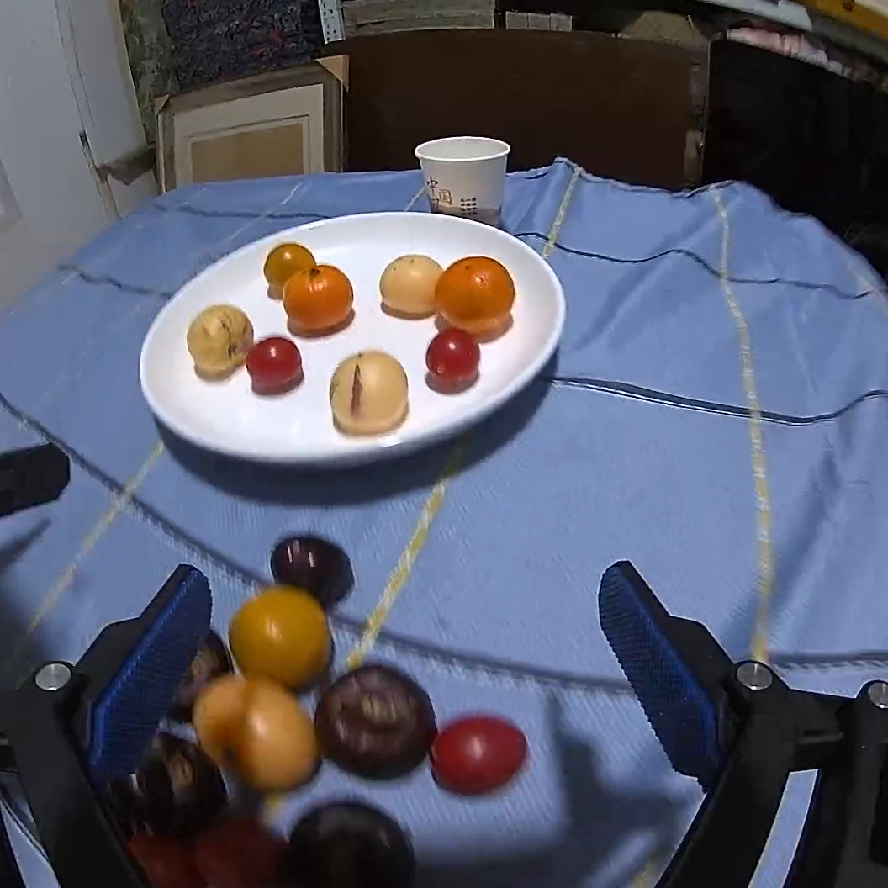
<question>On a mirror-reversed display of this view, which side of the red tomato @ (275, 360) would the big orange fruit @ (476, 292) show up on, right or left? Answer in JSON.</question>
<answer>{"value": "left"}</answer>
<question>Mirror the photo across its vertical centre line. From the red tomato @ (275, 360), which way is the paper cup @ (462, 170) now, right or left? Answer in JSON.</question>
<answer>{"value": "left"}</answer>
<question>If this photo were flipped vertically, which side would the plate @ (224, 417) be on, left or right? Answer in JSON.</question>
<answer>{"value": "left"}</answer>
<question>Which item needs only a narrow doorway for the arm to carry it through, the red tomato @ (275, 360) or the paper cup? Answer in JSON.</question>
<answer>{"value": "the red tomato"}</answer>
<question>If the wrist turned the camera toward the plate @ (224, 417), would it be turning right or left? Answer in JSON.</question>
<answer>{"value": "left"}</answer>
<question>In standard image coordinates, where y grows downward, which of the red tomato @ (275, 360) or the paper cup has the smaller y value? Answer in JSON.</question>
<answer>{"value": "the paper cup"}</answer>
